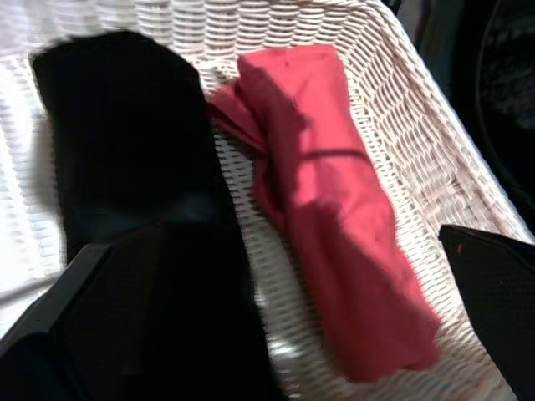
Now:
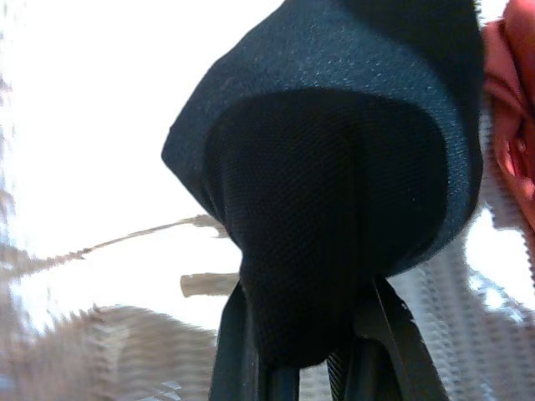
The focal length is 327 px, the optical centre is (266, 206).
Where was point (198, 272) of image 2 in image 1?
out of view
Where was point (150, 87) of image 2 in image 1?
out of view
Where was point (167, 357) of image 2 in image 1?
out of view
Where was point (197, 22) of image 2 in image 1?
out of view
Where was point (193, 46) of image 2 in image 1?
out of view
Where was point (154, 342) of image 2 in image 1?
out of view
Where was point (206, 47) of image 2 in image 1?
out of view
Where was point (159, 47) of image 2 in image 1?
out of view
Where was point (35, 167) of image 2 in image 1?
out of view
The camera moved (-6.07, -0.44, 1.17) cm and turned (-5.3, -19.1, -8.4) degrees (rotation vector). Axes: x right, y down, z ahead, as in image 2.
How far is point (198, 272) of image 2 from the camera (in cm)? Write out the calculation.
Same point in image 1: out of view, so can't triangulate
Depth by eye ≈ 17.6 cm
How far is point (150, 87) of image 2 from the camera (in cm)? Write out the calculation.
Same point in image 1: out of view, so can't triangulate
Depth by eye ≈ 18.5 cm
